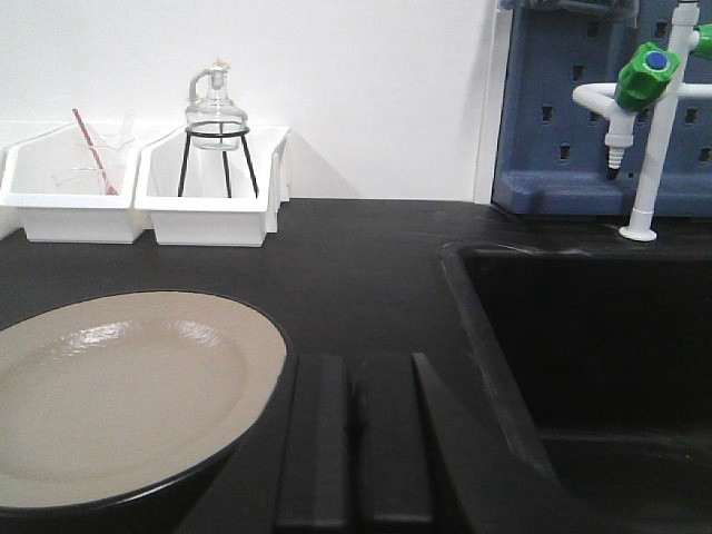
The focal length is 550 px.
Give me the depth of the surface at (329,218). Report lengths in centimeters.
Approx. 78.4 cm

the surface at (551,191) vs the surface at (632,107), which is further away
The surface at (551,191)

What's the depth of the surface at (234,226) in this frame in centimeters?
Approx. 66.5 cm

